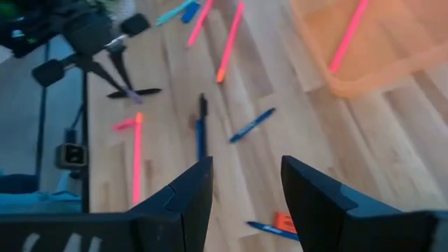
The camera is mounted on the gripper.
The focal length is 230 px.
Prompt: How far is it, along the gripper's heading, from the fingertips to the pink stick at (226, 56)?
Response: About 346mm.

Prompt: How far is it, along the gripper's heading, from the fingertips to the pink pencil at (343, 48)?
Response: Still 269mm.

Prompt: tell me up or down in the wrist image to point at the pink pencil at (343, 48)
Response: The gripper should go up.

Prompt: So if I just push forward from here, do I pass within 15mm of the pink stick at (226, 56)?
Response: No

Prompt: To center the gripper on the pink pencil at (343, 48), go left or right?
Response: I'm going with right.

